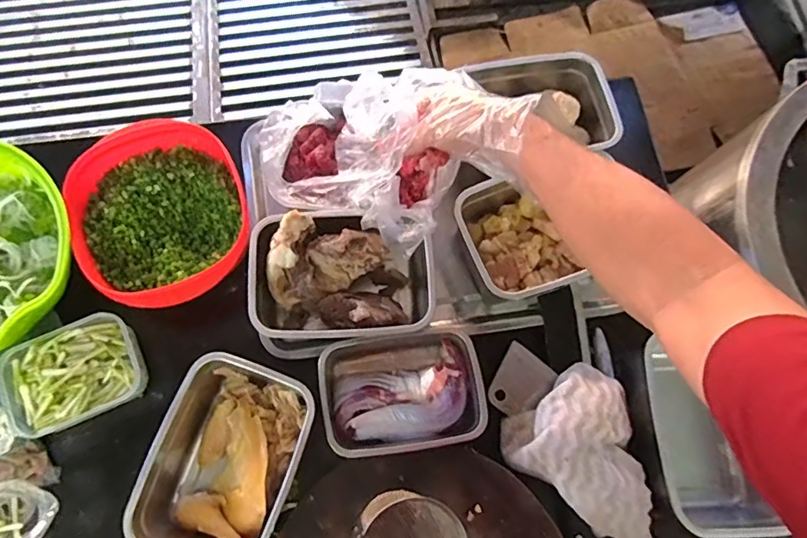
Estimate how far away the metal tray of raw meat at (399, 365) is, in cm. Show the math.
Edge pixels: (322, 404), (482, 384)
Actual size ~ 19.7 cm
Apparent size = sqrt((482 - 322)**2 + (404 - 384)**2) = 161 px
Focal length ~ 520 px
Depth = focal length * actual size / apparent size = 520 * 19.7 / 161 = 63.6 cm
